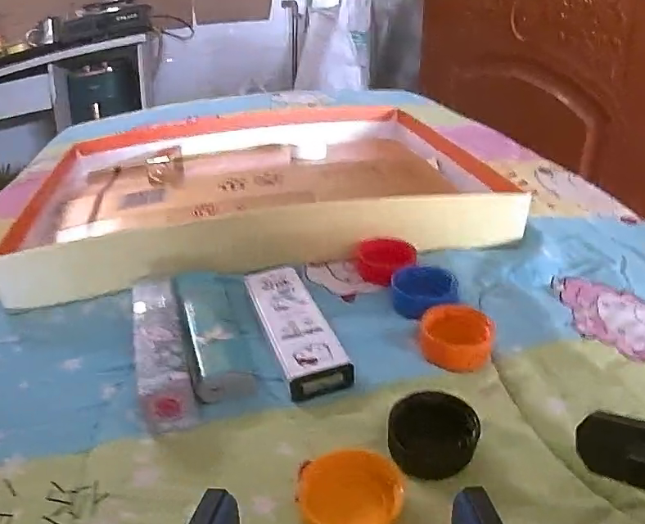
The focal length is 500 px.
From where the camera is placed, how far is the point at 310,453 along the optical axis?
157mm

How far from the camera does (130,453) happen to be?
15.5 cm

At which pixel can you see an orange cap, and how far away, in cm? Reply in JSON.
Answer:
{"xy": [352, 498], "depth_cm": 13.2}

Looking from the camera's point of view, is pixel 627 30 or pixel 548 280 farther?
pixel 627 30

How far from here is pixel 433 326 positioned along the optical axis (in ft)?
0.670

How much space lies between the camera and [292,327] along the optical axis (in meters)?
0.201

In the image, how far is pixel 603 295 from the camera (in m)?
0.243

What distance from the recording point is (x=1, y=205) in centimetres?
37.8

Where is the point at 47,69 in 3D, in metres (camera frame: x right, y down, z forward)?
(-0.951, -0.724, 1.489)

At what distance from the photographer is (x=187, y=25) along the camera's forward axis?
1.960 metres

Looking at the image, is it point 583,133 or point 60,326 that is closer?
point 60,326

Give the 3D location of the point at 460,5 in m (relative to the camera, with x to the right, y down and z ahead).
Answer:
(0.292, -0.593, 1.001)

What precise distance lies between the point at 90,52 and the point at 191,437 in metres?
1.797

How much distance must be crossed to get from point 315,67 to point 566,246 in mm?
1490

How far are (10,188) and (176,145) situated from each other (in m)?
0.173

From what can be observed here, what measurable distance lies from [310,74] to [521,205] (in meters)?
1.520

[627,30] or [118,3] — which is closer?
[627,30]

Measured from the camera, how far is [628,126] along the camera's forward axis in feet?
2.060
